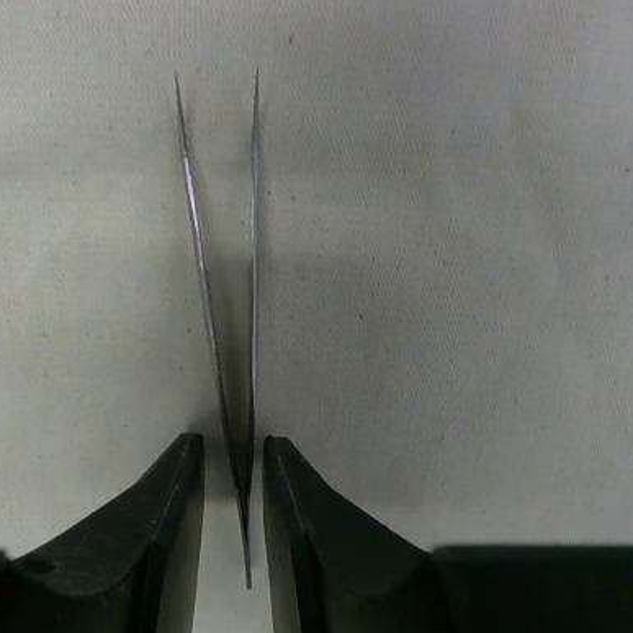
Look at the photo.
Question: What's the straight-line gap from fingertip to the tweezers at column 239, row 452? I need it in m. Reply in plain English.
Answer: That's about 0.005 meters.

